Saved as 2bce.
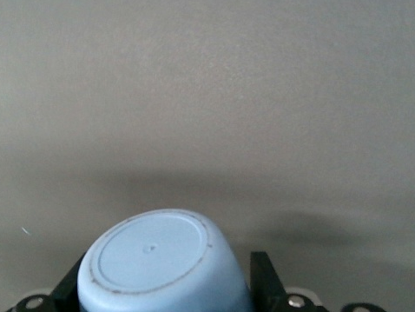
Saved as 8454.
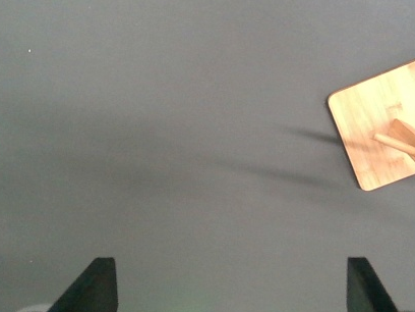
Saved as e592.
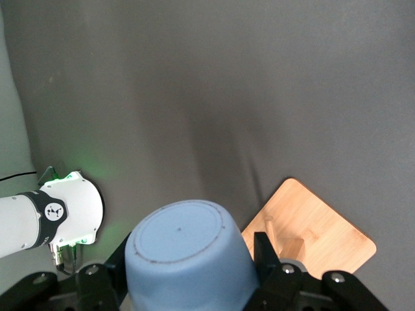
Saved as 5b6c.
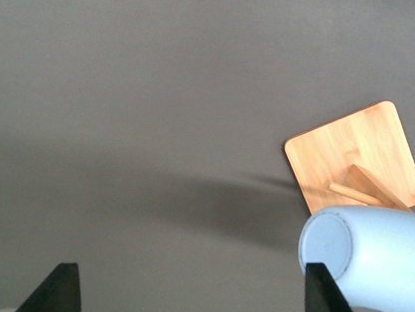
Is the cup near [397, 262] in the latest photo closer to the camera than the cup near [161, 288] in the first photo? No
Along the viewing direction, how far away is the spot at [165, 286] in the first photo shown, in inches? 4.1 in
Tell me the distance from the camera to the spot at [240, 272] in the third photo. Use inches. 4.5 in
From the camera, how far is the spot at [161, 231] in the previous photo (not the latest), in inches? 4.7 in
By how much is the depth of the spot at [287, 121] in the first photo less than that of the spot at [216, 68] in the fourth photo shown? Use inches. 12.7 in
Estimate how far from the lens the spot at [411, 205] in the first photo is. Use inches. 7.3 in
